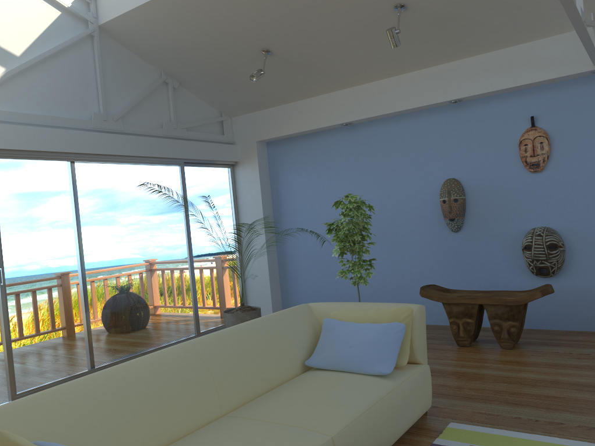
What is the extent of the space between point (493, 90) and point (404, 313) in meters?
2.69

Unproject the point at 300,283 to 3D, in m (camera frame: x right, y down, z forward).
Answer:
(0.04, 0.73, 6.25)

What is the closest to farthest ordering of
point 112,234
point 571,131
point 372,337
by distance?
1. point 372,337
2. point 571,131
3. point 112,234

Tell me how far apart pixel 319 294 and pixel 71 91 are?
133 inches

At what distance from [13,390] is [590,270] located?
4.88 meters

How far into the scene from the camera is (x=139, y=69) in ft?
17.7

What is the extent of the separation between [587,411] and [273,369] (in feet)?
5.78

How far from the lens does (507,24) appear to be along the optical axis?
4.29 meters

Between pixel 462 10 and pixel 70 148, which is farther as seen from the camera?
pixel 70 148

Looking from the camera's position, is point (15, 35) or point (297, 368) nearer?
point (297, 368)

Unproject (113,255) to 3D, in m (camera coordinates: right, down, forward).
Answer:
(-1.76, 0.31, 4.94)

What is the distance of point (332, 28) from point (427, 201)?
1943mm

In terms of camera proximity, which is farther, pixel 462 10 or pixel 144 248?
pixel 144 248

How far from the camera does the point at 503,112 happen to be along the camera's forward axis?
4.81 m

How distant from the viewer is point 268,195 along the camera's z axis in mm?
6372

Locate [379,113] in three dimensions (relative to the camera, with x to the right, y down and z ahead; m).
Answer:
(0.84, -1.12, 5.31)

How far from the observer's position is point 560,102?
4.53m

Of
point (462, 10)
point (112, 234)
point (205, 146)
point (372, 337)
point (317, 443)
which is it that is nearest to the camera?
point (317, 443)

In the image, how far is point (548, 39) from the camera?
172 inches

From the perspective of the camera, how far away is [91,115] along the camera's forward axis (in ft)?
16.0

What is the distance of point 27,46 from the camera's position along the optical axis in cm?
443

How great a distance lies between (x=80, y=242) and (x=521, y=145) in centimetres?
409

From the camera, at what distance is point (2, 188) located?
13.6ft
